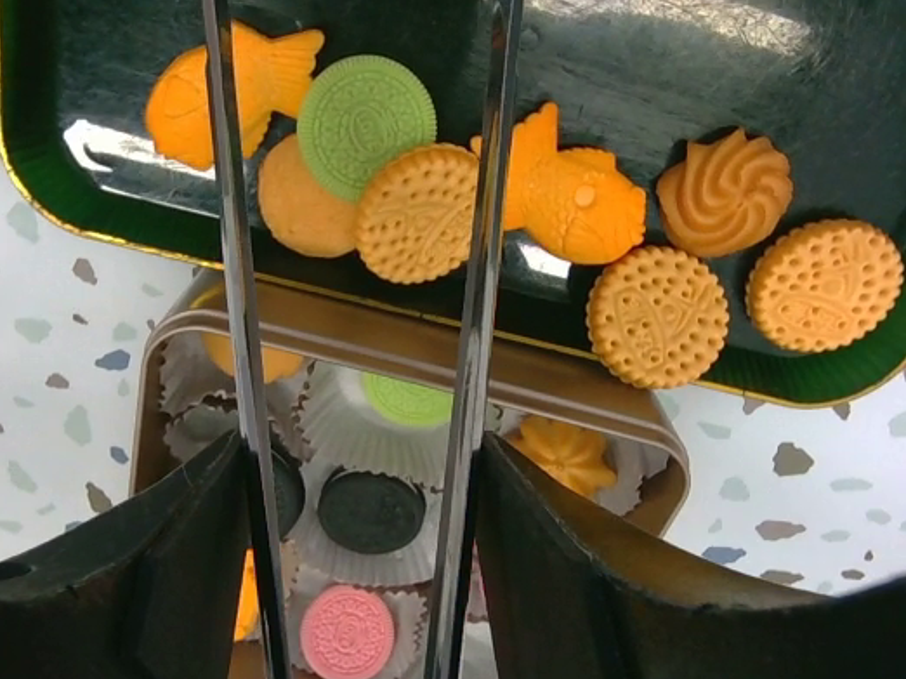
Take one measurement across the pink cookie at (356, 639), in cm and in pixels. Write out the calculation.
Actual size ≈ 4.4 cm
Edge pixels: (302, 623), (391, 650)
Size in the image = √((391 − 302)² + (650 − 623)²) = 93 px
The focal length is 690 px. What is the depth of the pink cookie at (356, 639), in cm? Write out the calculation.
Distance = focal length × actual size / size in the image = 690 × 4.4 / 93 = 32.6 cm
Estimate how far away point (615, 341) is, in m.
0.23
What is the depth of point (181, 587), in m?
0.09
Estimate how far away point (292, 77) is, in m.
0.21
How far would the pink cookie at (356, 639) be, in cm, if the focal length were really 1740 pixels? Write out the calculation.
Distance = focal length × actual size / size in the image = 1740 × 4.4 / 93 = 82.3 cm
